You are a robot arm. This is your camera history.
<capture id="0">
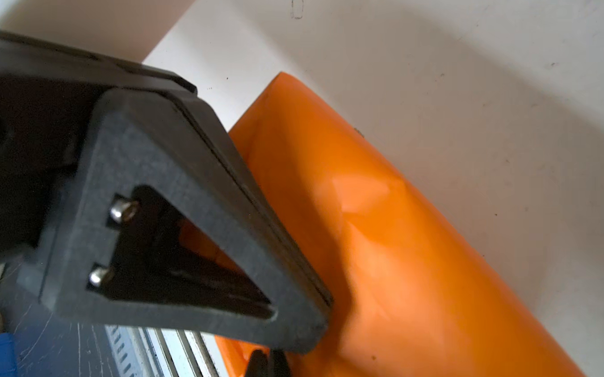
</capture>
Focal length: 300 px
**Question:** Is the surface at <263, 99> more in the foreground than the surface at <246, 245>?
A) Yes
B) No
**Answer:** B) No

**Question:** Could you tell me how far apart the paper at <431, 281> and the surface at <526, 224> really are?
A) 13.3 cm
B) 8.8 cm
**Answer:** A) 13.3 cm

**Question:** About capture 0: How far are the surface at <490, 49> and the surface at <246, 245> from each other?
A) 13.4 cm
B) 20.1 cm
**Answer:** B) 20.1 cm

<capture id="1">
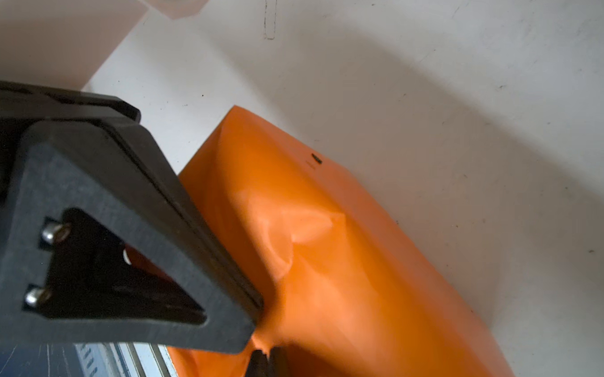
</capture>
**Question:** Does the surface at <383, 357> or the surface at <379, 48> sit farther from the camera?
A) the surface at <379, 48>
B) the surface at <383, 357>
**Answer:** A) the surface at <379, 48>

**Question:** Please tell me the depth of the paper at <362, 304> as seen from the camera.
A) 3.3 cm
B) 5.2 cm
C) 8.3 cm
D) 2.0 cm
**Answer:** C) 8.3 cm

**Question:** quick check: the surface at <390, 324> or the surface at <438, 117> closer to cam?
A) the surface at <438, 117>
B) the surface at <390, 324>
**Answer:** B) the surface at <390, 324>

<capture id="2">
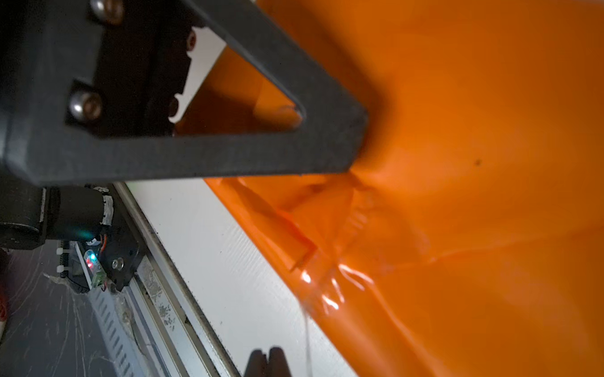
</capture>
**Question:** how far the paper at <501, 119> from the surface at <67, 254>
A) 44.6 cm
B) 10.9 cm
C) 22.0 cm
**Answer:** A) 44.6 cm

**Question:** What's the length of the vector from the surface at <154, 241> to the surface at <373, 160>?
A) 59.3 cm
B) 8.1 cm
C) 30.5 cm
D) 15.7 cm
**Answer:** C) 30.5 cm

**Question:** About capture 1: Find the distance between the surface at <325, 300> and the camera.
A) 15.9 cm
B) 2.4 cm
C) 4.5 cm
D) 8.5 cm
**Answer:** D) 8.5 cm

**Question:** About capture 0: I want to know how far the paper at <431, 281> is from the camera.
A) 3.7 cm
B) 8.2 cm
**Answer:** B) 8.2 cm

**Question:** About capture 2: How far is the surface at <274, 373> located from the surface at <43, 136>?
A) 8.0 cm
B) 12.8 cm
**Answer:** A) 8.0 cm

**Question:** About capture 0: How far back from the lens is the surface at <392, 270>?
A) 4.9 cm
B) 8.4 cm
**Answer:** B) 8.4 cm

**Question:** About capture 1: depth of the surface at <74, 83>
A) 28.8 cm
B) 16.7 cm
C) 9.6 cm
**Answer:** C) 9.6 cm

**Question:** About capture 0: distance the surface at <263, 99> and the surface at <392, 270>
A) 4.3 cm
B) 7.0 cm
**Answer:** B) 7.0 cm

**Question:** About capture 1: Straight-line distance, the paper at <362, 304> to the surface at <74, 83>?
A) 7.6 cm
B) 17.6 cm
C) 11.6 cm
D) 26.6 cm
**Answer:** C) 11.6 cm

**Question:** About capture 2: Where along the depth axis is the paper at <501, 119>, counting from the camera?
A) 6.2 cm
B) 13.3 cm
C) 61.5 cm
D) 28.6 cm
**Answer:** A) 6.2 cm

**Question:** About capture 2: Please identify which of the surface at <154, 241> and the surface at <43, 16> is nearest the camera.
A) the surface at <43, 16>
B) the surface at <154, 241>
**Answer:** A) the surface at <43, 16>

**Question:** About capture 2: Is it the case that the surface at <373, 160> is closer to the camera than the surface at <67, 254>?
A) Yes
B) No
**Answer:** A) Yes

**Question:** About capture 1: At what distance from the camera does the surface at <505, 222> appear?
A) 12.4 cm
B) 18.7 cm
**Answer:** B) 18.7 cm

